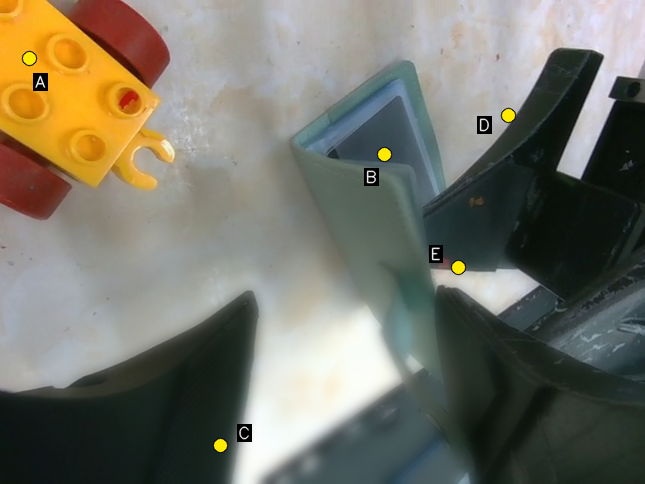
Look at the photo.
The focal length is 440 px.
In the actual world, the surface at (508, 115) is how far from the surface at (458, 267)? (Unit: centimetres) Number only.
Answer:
17.0
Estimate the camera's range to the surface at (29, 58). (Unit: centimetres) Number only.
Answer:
10.8
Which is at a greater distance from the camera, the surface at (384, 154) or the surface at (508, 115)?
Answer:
surface at (508, 115)
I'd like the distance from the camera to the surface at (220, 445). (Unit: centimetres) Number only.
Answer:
11.0
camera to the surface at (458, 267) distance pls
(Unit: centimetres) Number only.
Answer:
18.9
